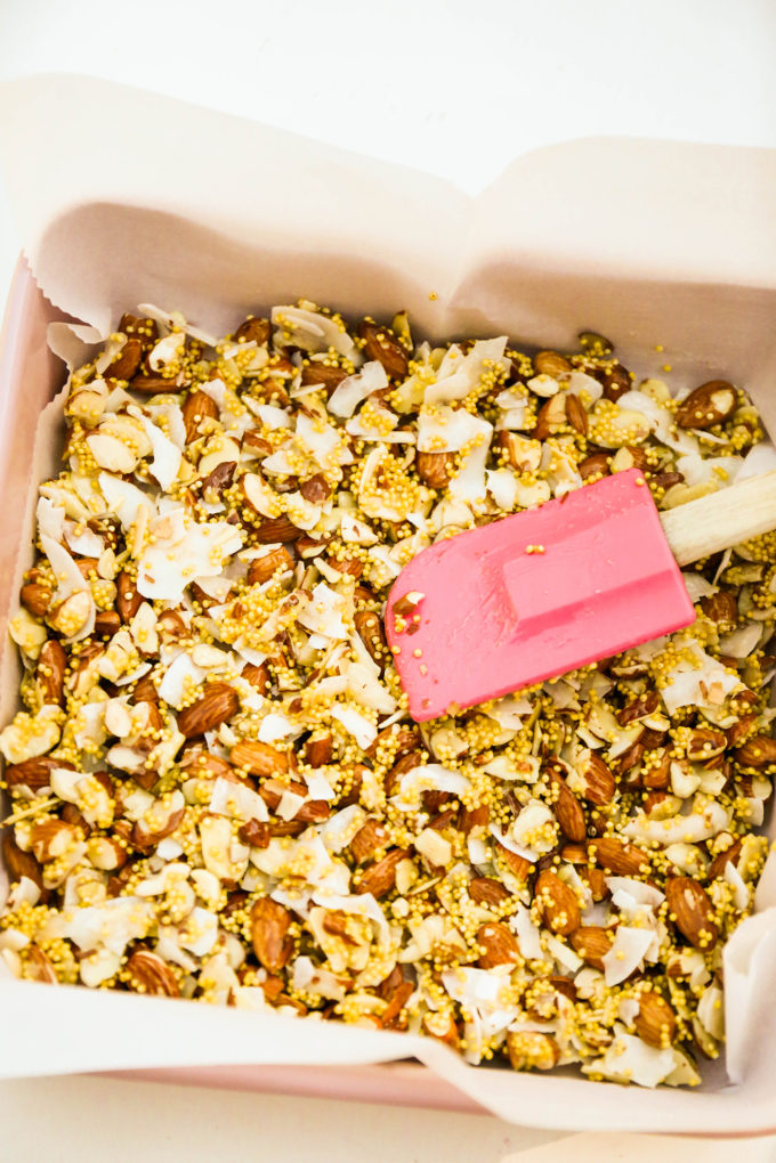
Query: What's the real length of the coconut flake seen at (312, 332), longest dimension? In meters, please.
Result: Looks like 0.030 meters.
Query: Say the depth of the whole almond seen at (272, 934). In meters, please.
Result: Roughly 0.414 meters.
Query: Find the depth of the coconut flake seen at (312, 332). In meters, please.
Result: About 0.468 meters.
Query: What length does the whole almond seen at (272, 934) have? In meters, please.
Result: 0.021 meters end to end.
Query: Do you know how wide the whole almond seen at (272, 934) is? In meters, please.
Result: It measures about 0.011 meters.
